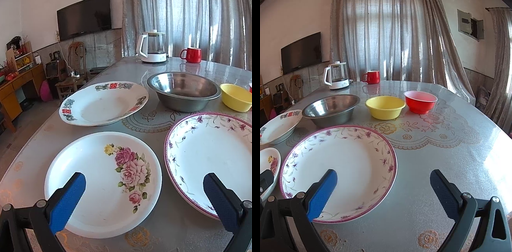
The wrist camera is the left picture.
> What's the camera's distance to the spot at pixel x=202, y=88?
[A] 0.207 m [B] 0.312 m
B
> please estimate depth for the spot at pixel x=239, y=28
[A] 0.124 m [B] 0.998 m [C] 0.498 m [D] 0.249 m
B
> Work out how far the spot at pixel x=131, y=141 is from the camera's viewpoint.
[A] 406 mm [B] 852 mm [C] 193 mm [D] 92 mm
C
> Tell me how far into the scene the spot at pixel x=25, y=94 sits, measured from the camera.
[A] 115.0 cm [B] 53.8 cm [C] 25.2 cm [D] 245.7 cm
D
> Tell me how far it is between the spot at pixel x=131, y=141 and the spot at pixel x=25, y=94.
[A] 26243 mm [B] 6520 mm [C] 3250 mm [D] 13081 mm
C
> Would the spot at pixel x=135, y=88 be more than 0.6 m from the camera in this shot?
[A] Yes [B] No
B
